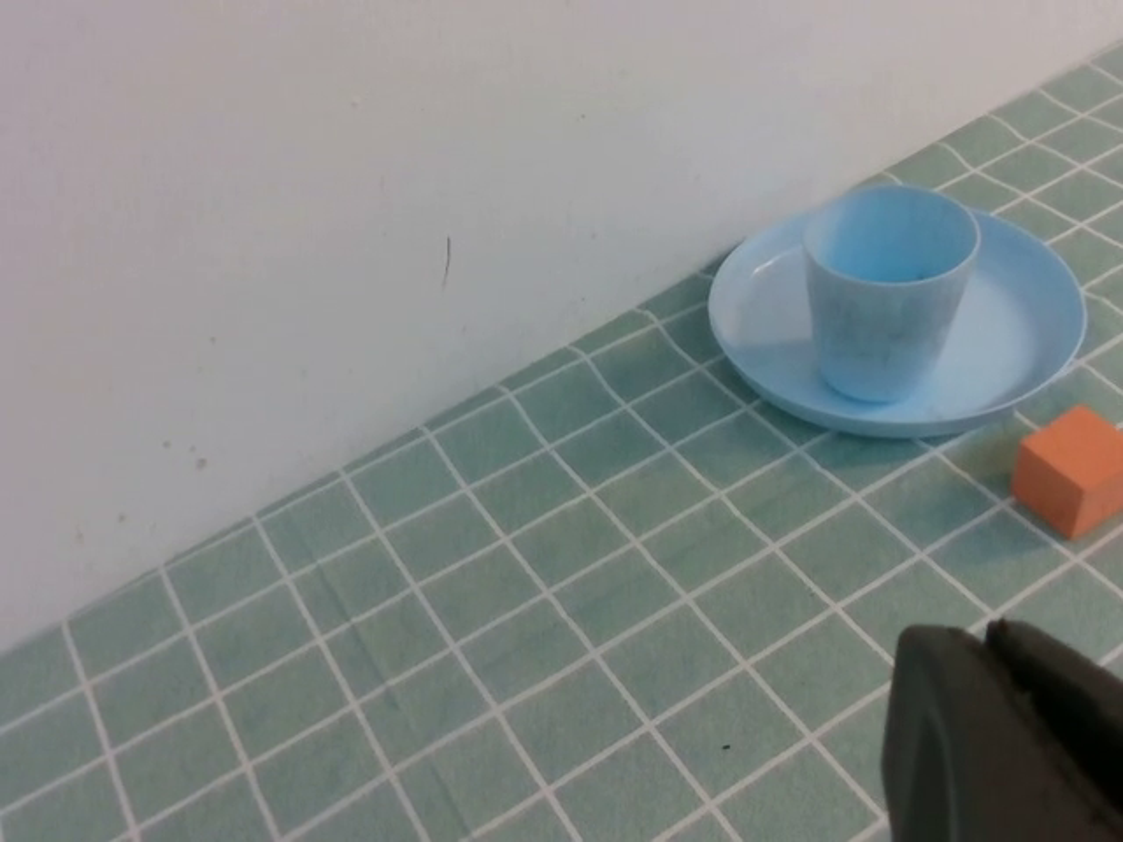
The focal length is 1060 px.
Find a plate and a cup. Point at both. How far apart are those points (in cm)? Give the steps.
Plate: pixel (1015, 334), depth ~ 57.3 cm
Cup: pixel (890, 249), depth ~ 54.3 cm
Offset in the image plane ~ 8.5 cm
Depth offset = 57.3 - 54.3 = 3.0 cm
Distance = sqrt(offset in the image plane**2 + depth offset**2) = sqrt(8.5**2 + 3.0**2) = 9.0 cm
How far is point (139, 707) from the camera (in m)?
0.483
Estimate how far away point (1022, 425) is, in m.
0.537
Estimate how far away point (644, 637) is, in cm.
47.5
